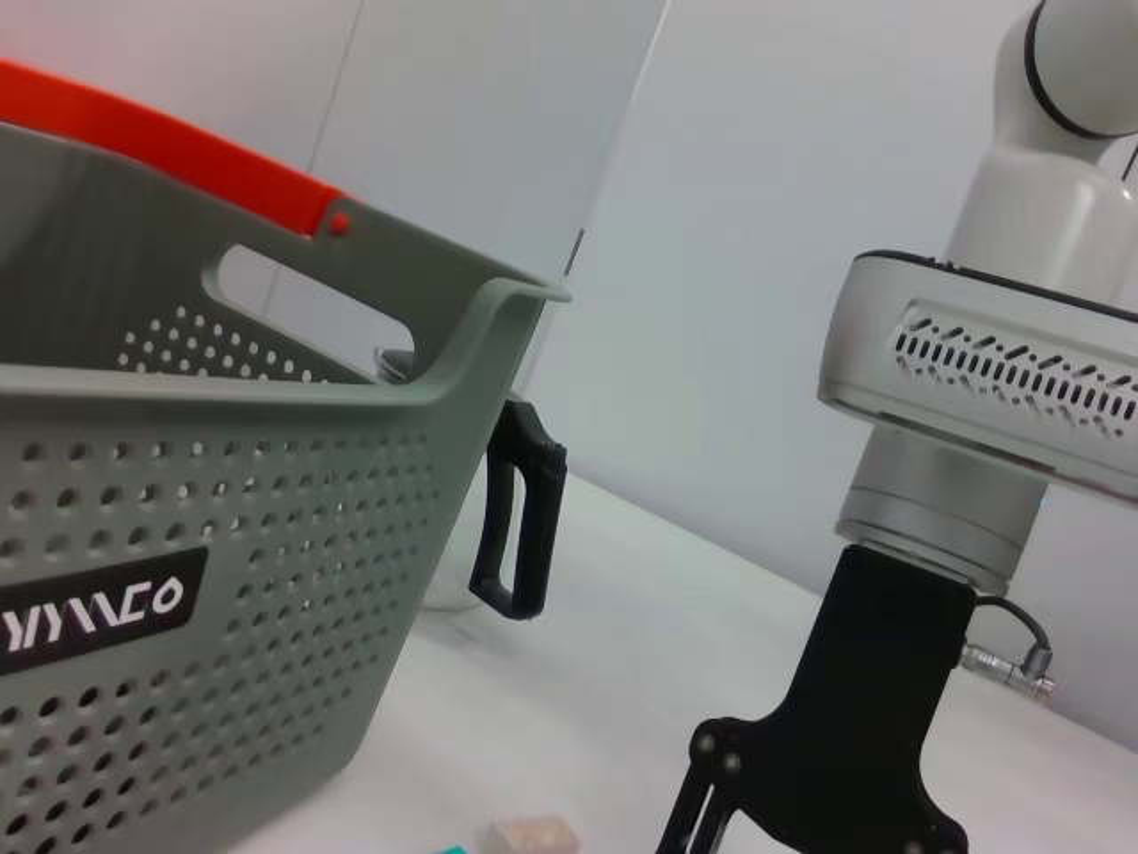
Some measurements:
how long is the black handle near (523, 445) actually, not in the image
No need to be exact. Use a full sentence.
End to end, the black handle near (523, 445) spans about 4 inches.
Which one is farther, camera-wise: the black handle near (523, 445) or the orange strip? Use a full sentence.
Between the black handle near (523, 445) and the orange strip, the more distant from the lens is the black handle.
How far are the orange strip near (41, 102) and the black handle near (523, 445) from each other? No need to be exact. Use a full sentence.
The actual distance between the orange strip near (41, 102) and the black handle near (523, 445) is close to 10 inches.
